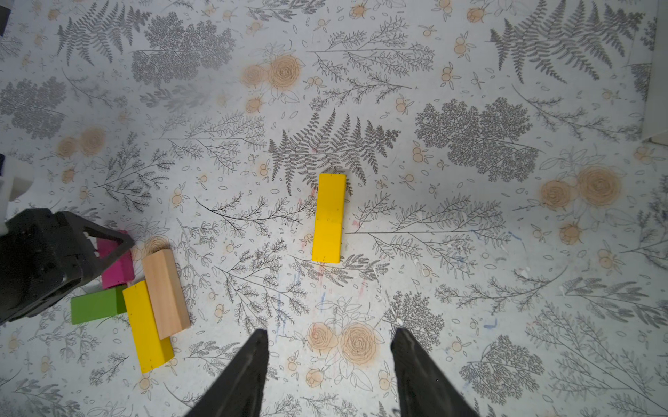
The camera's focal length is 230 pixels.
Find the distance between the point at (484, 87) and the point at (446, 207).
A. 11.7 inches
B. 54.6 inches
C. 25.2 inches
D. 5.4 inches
D. 5.4 inches
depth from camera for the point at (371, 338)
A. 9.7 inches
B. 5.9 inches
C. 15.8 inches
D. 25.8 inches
A. 9.7 inches
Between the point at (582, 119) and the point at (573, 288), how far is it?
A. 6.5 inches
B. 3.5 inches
A. 6.5 inches
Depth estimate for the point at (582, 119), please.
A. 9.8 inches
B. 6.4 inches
A. 9.8 inches
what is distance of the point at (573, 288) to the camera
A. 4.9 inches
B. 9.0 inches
B. 9.0 inches
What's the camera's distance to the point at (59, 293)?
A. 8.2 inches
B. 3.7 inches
A. 8.2 inches
